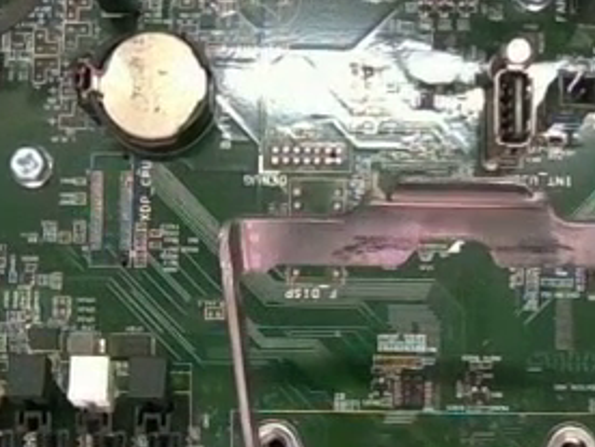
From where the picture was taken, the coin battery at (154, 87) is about 6.5in away.
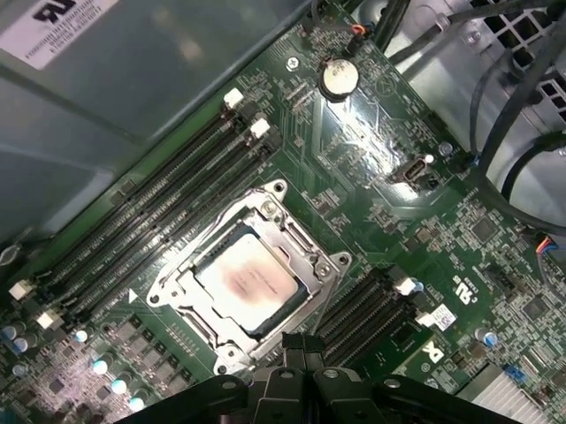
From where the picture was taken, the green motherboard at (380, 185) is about 8.0in away.
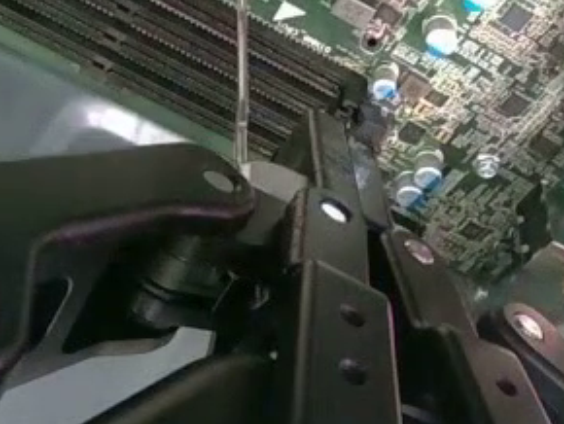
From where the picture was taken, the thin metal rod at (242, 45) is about 8.2in away.
